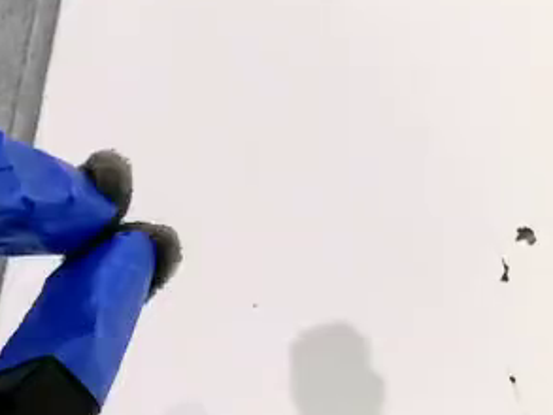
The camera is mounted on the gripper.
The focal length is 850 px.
Q: Find the depth of the spot at (389, 108). Measure in centimeters. Use a full sentence.
A: The spot at (389, 108) has a depth from the camera of 20.4cm.
Q: Is the spot at (287, 246) less than 50cm from the camera?
A: yes
Q: If I'm looking through this camera, how far away is the spot at (342, 91)? Measure in centimeters. Use a full sentence.
A: From the viewpoint of this photo, the spot at (342, 91) is 21.3cm away.
Q: What distance separates the spot at (227, 199) from the camera? Measure in centimeters. Use a full sentence.
A: Along the camera's viewing axis, the spot at (227, 199) is 22.7cm out.
Q: Find which of the spot at (270, 51) and the spot at (482, 199) lies farther from the camera. Use a full sentence.
A: In this photo, of the spot at (270, 51) and the spot at (482, 199), the more distant one is the spot at (270, 51).
Q: Find the distance between the spot at (265, 366) and the camera. Measure in centimeters. Use a full sentence.
A: In this image, the depth of the spot at (265, 366) is roughly 21.1cm.
